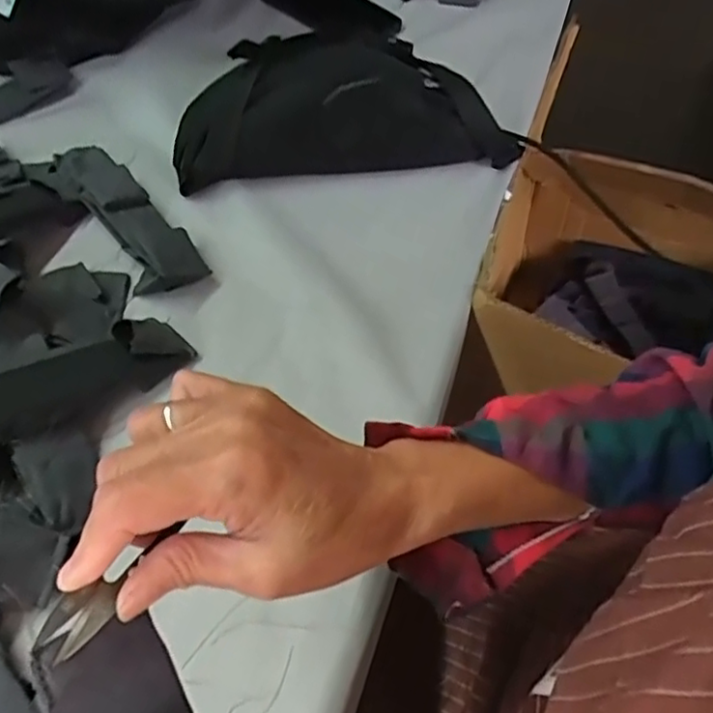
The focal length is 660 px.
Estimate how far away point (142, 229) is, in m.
0.545
